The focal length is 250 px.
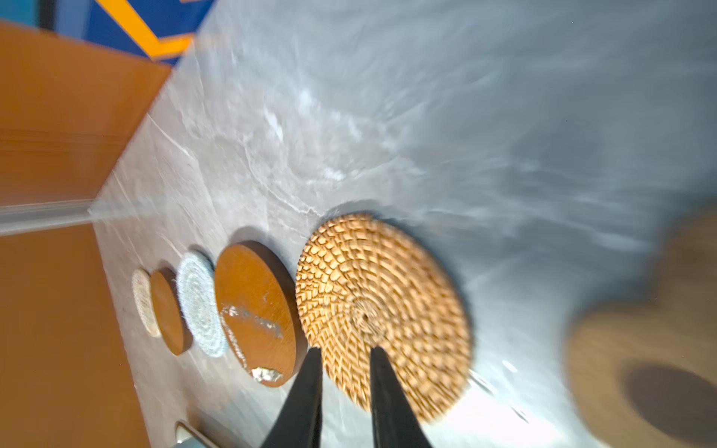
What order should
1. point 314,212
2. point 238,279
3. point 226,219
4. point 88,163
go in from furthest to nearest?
point 88,163
point 226,219
point 238,279
point 314,212

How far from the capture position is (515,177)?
0.09 meters

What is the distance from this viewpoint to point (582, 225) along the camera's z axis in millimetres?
81

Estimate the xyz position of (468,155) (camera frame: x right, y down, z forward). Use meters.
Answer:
(0.047, -0.023, 0.099)

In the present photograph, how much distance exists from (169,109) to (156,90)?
0.08 meters

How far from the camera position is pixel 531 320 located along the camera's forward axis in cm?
9.4

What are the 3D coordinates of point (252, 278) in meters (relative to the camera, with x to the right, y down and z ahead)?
(-0.073, 0.043, 0.187)

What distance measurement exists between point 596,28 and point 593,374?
10.0 centimetres

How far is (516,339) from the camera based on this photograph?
0.10m

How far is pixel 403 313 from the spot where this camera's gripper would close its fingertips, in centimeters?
3.8

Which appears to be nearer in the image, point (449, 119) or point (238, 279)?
point (449, 119)

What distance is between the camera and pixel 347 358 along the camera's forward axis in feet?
0.49

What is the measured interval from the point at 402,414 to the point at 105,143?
1.763 ft

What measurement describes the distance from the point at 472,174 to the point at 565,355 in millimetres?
66

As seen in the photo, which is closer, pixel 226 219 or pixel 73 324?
pixel 226 219

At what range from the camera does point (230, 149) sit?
0.20m

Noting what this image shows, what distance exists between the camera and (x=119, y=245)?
1.558ft

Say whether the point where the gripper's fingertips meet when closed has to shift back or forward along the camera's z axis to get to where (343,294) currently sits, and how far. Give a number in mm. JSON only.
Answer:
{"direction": "forward", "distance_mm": 49}

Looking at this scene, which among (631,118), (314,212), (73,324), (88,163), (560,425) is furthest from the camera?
(73,324)

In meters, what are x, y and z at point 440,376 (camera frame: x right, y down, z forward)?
(0.041, 0.069, 0.115)

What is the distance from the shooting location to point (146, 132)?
303 mm

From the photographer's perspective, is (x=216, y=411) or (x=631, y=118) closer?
(x=631, y=118)

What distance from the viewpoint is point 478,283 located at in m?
0.10

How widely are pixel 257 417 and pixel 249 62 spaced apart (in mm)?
291

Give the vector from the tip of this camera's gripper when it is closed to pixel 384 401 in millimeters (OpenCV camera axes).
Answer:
(11, -3, -25)

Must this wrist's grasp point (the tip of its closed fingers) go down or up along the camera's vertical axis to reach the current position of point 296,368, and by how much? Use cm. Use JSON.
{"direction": "down", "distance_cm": 4.9}

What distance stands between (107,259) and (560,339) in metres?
0.79
